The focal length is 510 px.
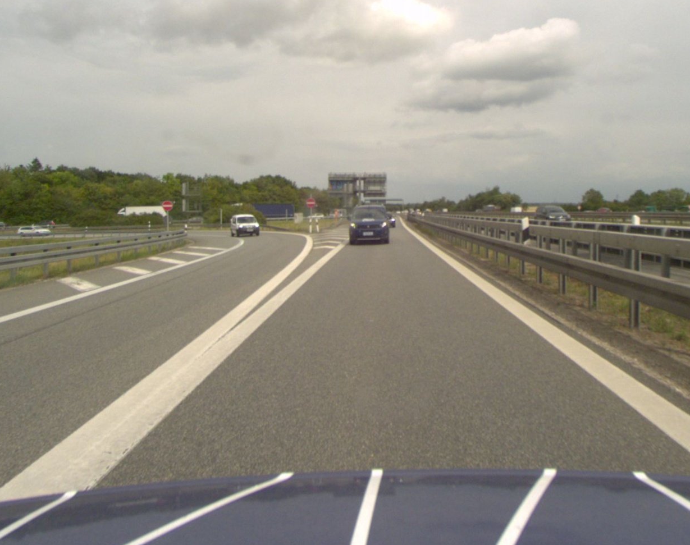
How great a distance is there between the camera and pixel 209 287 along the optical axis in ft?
39.7

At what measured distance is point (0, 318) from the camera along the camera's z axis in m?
9.48

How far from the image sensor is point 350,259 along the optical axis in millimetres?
17035

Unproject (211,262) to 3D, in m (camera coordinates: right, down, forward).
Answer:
(-4.71, -0.42, 18.70)

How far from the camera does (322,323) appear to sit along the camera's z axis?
778 centimetres

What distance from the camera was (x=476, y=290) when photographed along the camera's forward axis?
34.0 feet

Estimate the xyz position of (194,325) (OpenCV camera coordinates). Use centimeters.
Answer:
(-224, 77, 802)

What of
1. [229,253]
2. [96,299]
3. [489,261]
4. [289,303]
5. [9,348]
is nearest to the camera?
[9,348]

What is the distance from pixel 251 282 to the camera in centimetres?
1261

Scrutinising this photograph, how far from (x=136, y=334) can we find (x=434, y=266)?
8.64m

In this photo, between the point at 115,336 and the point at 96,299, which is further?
the point at 96,299

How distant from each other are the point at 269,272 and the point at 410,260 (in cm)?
444

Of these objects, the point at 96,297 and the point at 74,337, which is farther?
the point at 96,297

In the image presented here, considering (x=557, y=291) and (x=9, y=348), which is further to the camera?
(x=557, y=291)

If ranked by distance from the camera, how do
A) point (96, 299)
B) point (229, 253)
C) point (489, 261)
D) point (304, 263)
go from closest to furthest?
point (96, 299), point (489, 261), point (304, 263), point (229, 253)

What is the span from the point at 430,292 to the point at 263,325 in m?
3.66

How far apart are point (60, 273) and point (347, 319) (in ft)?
39.3

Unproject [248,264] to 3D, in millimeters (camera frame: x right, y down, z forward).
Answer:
(-3136, -312, 17168)

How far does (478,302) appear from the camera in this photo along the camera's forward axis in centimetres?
884

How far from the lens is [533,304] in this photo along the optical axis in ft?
28.9

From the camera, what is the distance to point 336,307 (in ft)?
29.3

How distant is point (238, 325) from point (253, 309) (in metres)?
1.20

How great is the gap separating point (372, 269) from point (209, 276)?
442cm
